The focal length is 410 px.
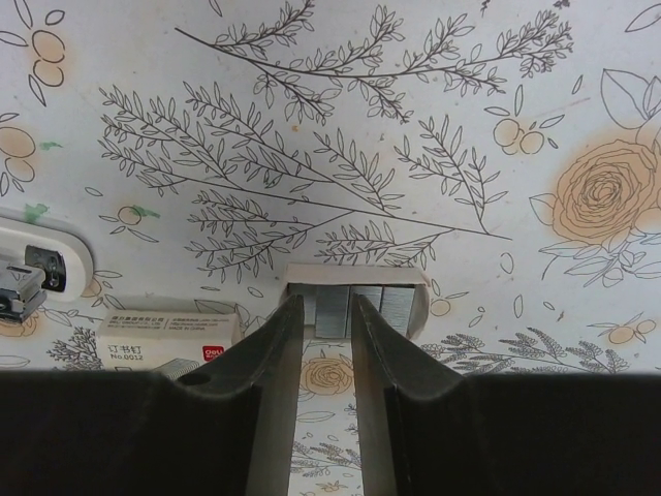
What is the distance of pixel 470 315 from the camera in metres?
0.180

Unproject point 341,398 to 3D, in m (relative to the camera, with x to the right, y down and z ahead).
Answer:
(0.005, 0.074, 0.206)

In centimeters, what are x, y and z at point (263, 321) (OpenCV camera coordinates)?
(-3.0, 3.1, 18.0)

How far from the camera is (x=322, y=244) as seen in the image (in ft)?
0.526

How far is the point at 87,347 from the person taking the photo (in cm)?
18.6

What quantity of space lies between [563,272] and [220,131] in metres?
0.147

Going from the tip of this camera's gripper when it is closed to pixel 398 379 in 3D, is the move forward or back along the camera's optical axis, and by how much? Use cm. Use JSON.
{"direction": "back", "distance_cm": 7.5}

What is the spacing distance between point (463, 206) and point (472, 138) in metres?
0.025

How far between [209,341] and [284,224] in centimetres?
5.6

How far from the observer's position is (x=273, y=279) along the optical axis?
168 millimetres

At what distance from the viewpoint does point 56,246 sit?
0.149m

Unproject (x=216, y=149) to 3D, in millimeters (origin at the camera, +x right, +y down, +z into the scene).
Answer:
(-40, -36, 141)

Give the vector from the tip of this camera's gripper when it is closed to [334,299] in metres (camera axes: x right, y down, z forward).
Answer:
(0.003, -0.001, 0.007)

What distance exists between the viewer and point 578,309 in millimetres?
179

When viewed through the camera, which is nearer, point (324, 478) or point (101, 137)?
point (101, 137)

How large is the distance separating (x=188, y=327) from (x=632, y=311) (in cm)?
19.4

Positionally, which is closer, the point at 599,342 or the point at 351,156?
the point at 351,156

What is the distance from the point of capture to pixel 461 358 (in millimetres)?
193

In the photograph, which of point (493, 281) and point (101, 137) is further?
point (493, 281)

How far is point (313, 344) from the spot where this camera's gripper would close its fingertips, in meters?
0.045

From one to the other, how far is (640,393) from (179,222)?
149mm

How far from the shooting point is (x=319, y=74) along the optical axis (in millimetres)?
129

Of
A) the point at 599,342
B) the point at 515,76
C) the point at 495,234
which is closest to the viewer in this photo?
the point at 515,76

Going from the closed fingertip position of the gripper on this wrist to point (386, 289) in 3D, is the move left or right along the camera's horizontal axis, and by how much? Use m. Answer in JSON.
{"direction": "right", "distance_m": 0.023}

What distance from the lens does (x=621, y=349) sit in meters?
0.192

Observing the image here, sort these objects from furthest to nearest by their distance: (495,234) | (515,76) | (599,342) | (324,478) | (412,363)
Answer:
(324,478) > (599,342) > (495,234) > (515,76) > (412,363)

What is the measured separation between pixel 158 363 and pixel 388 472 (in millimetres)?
129
